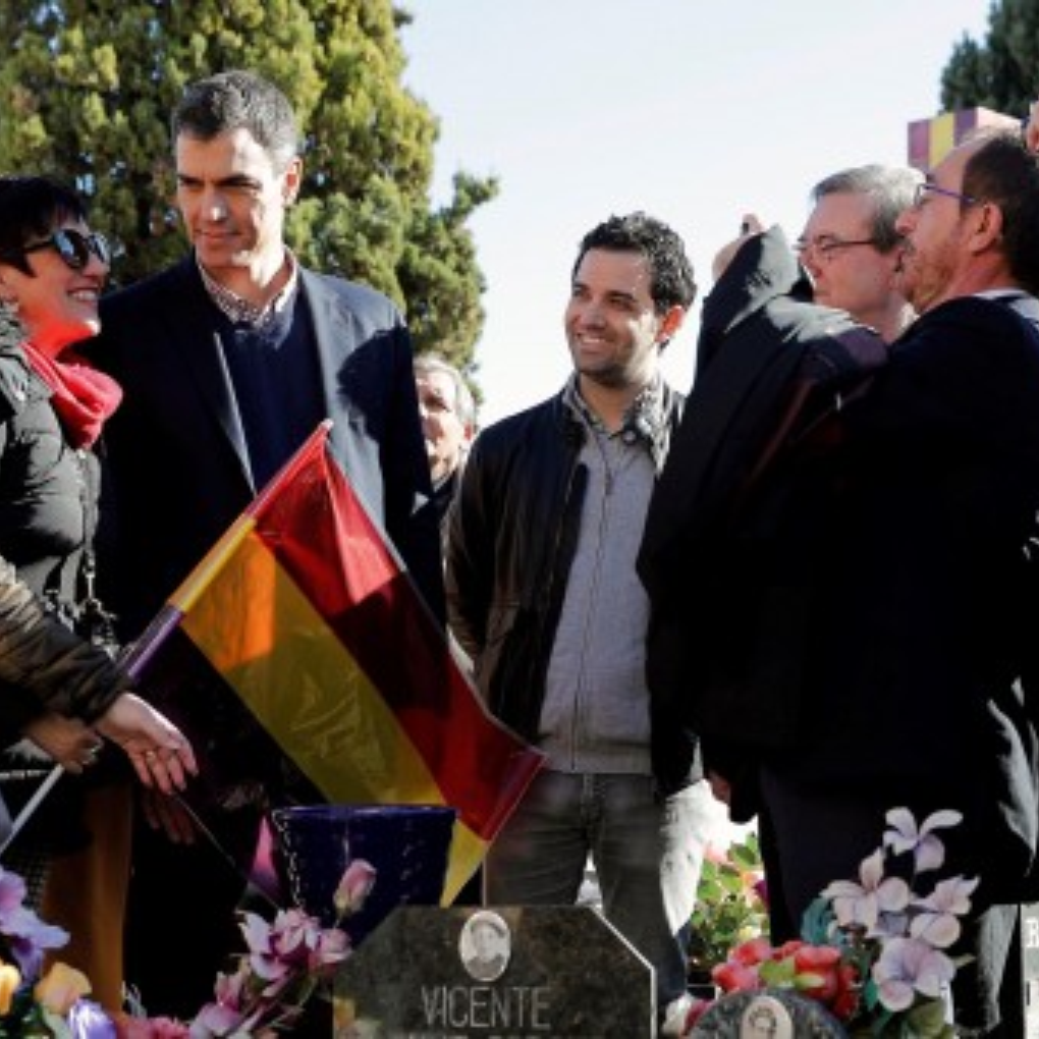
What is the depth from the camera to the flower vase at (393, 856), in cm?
304.1
